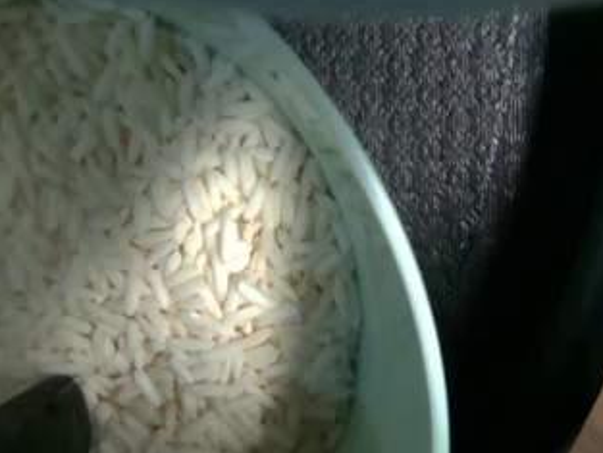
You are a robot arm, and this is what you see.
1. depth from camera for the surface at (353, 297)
It's about 9.1 centimeters away.
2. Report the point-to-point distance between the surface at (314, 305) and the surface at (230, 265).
Around 1.4 centimeters.
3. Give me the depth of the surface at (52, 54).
It's 9.3 centimeters away.
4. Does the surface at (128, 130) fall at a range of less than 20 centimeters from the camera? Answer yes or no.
yes
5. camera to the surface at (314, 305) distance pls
Maybe 9.3 centimeters.
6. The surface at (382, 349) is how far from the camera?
Roughly 7.9 centimeters.
